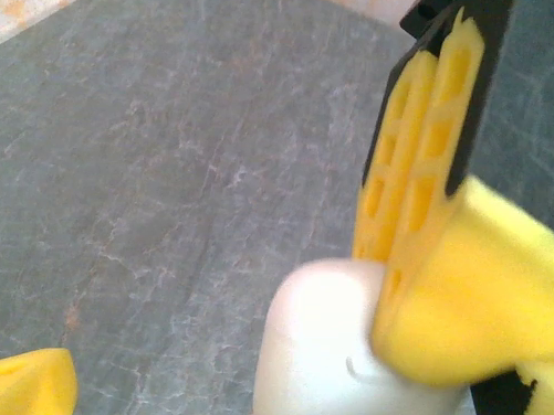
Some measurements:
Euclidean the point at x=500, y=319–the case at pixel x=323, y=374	3.3 centimeters
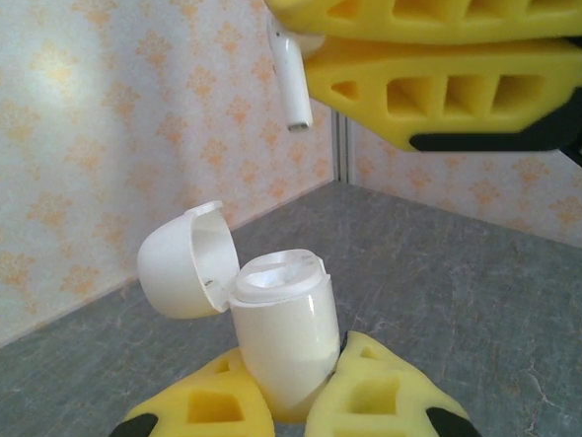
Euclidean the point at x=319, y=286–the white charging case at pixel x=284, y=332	1.1 centimeters
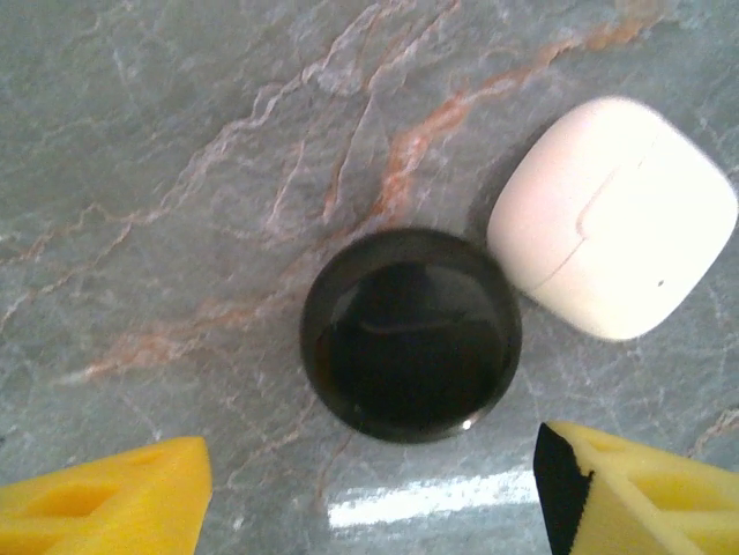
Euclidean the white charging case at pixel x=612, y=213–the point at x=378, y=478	8.6 centimeters
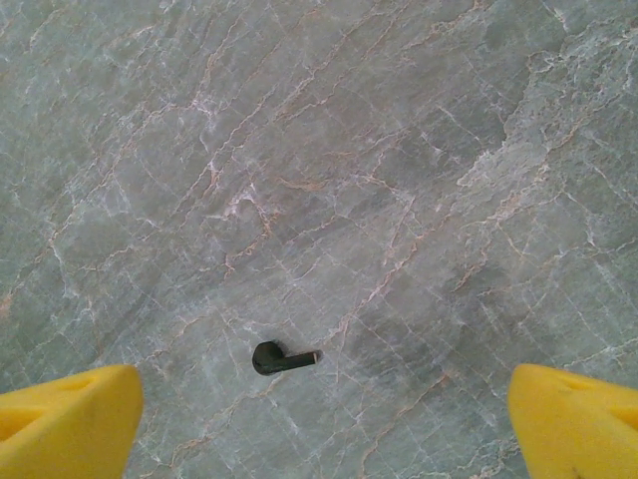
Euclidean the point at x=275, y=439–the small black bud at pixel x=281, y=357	4.1 centimeters
